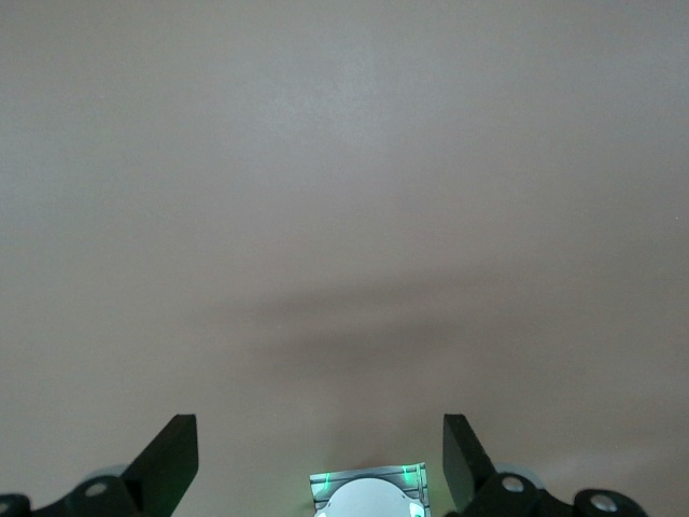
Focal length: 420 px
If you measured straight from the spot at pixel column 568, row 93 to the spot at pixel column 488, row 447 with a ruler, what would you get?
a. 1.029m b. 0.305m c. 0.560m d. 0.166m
c

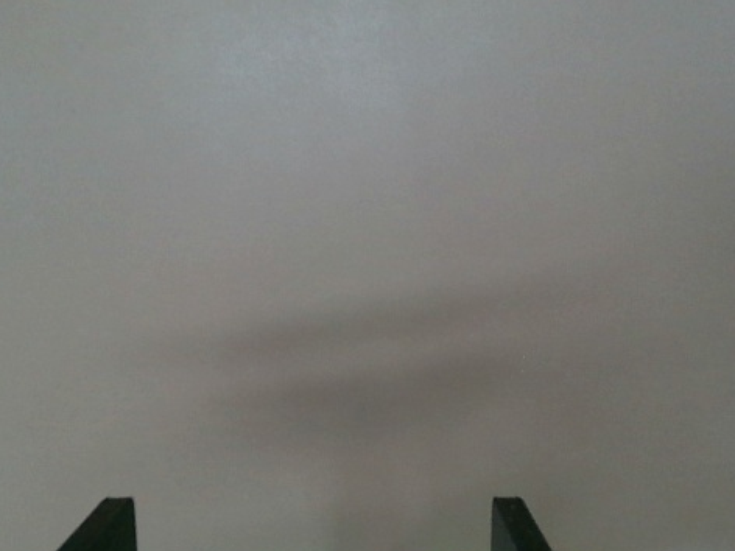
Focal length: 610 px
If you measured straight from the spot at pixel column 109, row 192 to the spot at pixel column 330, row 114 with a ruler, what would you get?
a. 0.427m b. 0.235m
b

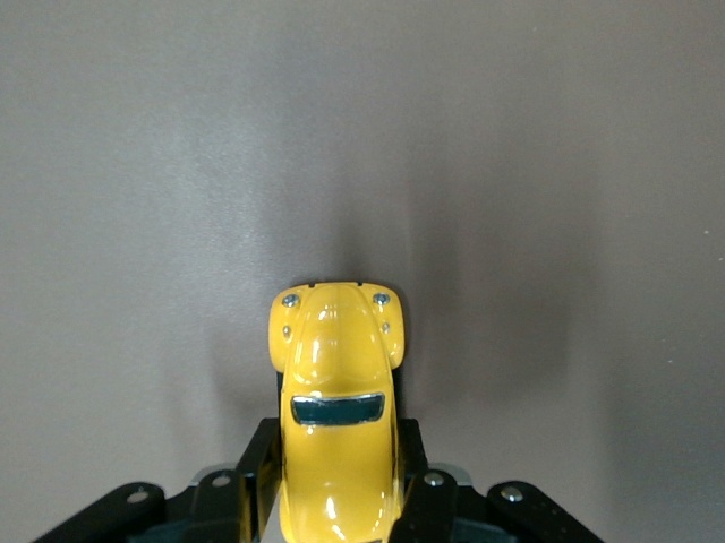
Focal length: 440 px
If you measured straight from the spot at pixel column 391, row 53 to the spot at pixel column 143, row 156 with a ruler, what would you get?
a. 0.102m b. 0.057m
a

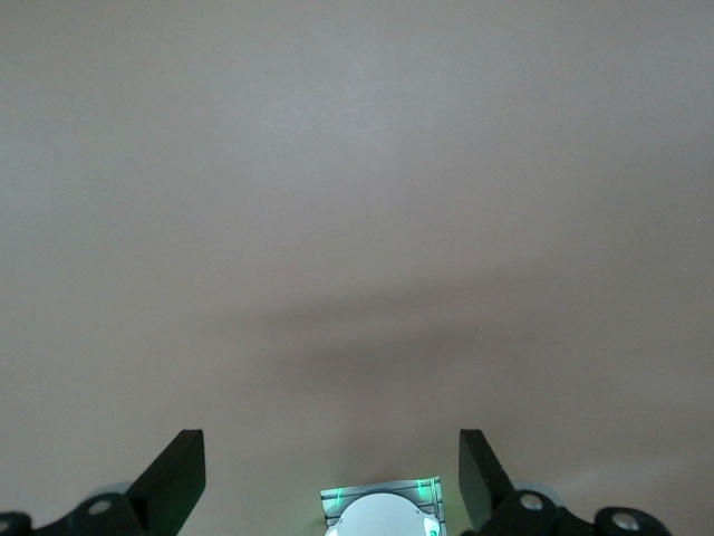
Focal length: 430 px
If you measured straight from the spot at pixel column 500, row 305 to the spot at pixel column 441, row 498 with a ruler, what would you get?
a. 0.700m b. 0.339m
b

